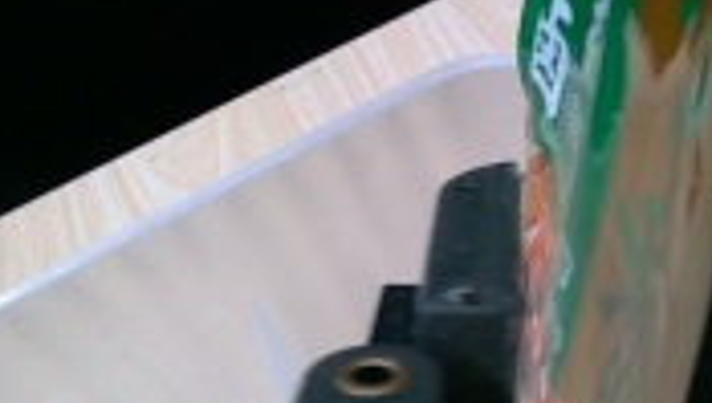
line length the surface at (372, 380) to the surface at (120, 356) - 17.6cm
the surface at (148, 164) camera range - 39.5cm
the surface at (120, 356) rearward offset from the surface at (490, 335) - 16.0cm
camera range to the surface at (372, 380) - 7.3cm
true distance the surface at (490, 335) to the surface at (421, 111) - 15.5cm
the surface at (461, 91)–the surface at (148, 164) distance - 20.4cm
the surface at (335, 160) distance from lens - 22.7cm
